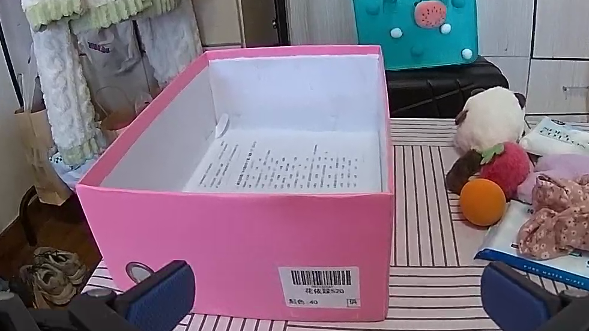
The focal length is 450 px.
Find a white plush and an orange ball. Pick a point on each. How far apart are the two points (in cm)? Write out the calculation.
White plush: pixel (490, 119), depth ≈ 44.1 cm
Orange ball: pixel (483, 202), depth ≈ 36.5 cm
Gap across the image ≈ 8.6 cm
Depth gap = 44.1 − 36.5 = 7.6 cm
Straight-line distance = √(gap across the image² + depth gap²) = √(8.6² + 7.6²) = 11.5 cm
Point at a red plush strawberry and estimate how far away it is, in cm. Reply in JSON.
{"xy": [508, 166], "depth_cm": 38.3}
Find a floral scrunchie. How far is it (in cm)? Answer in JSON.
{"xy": [586, 220], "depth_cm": 29.0}
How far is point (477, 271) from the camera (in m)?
0.33
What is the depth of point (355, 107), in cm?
51.0
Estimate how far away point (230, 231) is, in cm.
25.5
